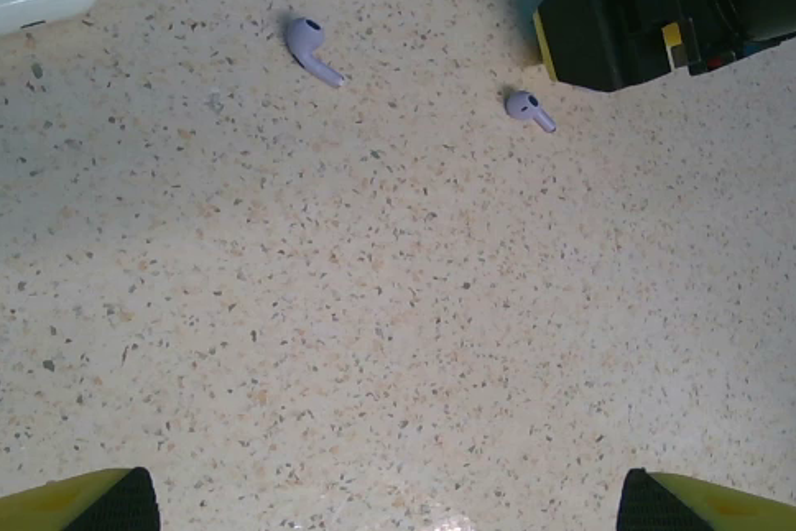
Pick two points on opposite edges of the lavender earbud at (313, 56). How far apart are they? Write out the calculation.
True size ≈ 2.7 cm
Opposite edges: (297, 21), (324, 81)
Size in the image = √((324 − 297)² + (81 − 21)²) = 66 px
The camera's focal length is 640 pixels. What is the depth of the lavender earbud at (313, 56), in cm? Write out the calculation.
Distance = focal length × true size ÷ size in the image = 640 × 2.7 ÷ 66 = 26.2 cm
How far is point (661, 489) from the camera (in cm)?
8.2
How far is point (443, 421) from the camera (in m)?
0.288
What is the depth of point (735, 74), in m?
0.417
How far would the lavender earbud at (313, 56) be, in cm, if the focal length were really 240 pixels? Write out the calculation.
Distance = focal length × true size ÷ size in the image = 240 × 2.7 ÷ 66 = 9.8 cm
